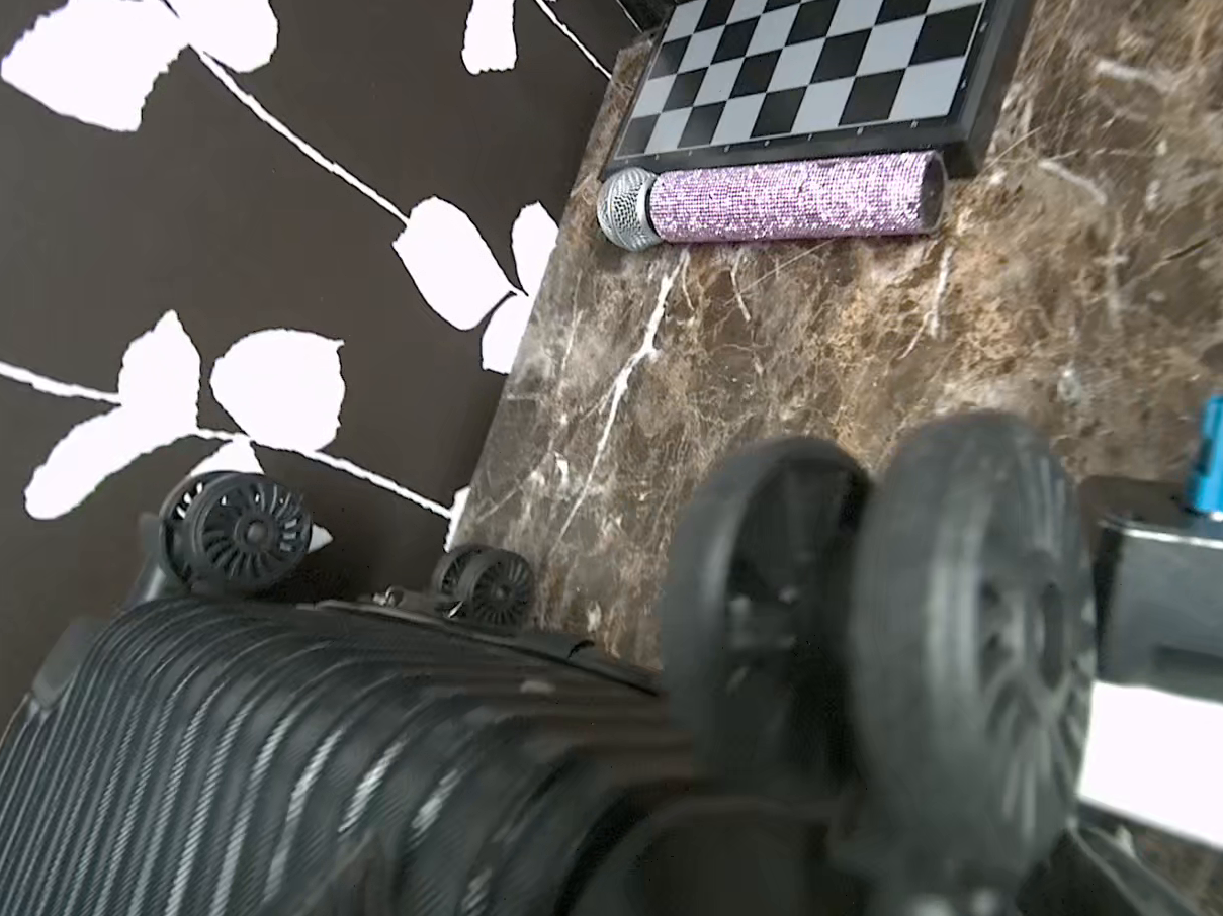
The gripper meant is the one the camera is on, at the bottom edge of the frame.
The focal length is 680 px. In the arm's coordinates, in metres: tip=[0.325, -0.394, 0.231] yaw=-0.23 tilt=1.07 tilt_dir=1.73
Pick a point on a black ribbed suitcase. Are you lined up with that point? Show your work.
Black ribbed suitcase: at (296, 813)
Where the gripper would land if lowered vertically: (1042, 857)
Error right in the picture ≈ -0.115 m
Error up in the picture ≈ 0.009 m
Picture right, in the arm's axes = (cos(yaw), sin(yaw)) = (cos(-0.23), sin(-0.23)) = (0.974, -0.228)
Picture up, in the arm's axes = (-sin(yaw), cos(yaw)) = (0.228, 0.974)
Move = error right × picture right + error up × picture up = -0.115 × (0.974, -0.228) + 0.009 × (0.228, 0.974) = (-0.110, 0.035) m
Target = tip + move = (0.325, -0.394) + (-0.110, 0.035) = (0.215, -0.359) m
Distance to move = √((-0.110)² + 0.035²) = 0.115 m
Lined up (within 0.02 m)? 0.115 ≥ 0.02, so no
